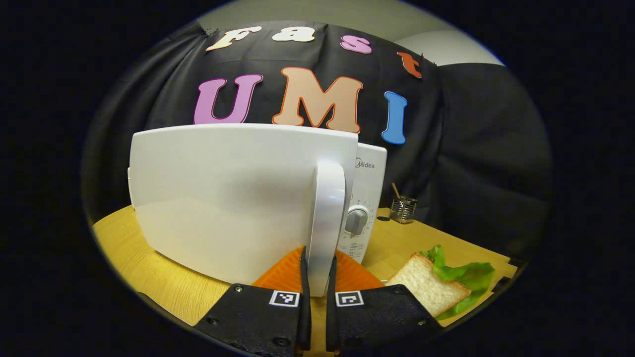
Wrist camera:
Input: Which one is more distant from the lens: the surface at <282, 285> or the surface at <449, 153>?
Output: The surface at <449, 153>.
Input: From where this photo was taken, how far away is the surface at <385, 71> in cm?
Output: 55.5 cm.
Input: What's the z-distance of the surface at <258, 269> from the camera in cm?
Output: 13.0 cm.
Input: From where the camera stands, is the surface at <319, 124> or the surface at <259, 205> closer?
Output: The surface at <259, 205>.
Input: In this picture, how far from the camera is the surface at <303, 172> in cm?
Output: 11.9 cm.
